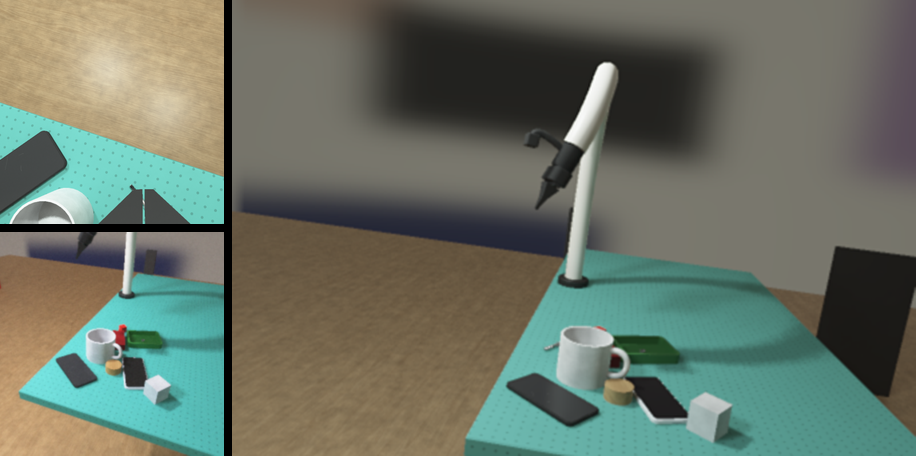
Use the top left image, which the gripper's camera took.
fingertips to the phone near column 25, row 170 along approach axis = 9 in
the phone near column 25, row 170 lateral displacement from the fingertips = 7 in to the left
